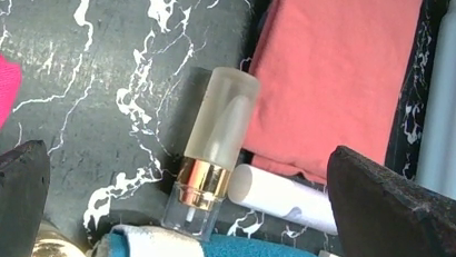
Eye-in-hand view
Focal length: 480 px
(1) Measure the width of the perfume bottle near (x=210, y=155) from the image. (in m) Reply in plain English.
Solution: The real width of the perfume bottle near (x=210, y=155) is roughly 0.035 meters.
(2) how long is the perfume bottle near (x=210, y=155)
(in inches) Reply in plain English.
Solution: The estimate for the length of the perfume bottle near (x=210, y=155) is 4.6 inches.
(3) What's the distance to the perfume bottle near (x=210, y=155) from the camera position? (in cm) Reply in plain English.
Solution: The z-distance from the camera to the perfume bottle near (x=210, y=155) is 32.5 centimeters.
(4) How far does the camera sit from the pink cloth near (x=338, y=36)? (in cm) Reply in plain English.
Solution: From where the picture was taken, the pink cloth near (x=338, y=36) is about 40.3 centimeters away.
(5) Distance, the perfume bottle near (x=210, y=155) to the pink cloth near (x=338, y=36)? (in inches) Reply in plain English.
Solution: As the crow flies, the perfume bottle near (x=210, y=155) to the pink cloth near (x=338, y=36) is 6.4 inches.
